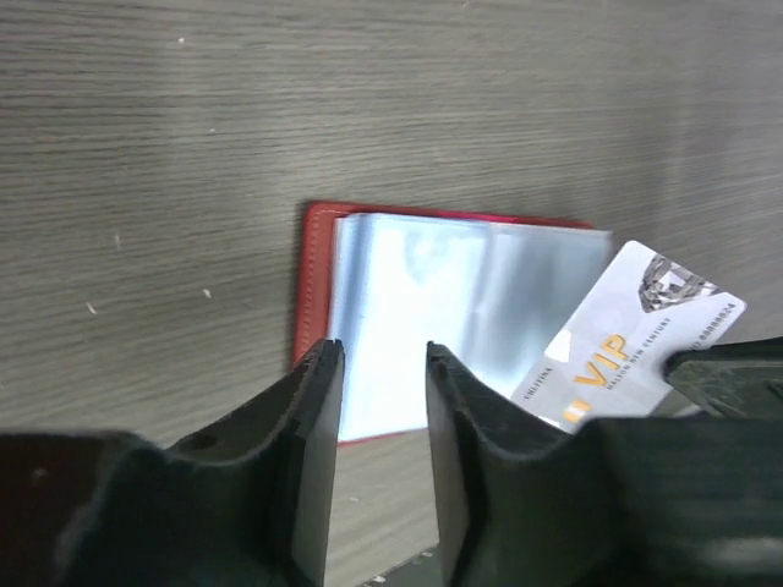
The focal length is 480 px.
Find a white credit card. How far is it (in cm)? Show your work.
Pixel: (649, 311)
Opposite edges: (575, 311), (662, 377)
Apparent size = √((662 - 575)² + (377 - 311)²) = 109 px
Real size ≈ 4.6 cm
Distance from the camera = focal length × real size / apparent size = 480 × 4.6 / 109 = 20.3 cm
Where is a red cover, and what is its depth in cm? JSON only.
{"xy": [313, 290], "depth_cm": 17.9}
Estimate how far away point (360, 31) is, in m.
0.166
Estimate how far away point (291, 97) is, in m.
0.161
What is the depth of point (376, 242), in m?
0.182
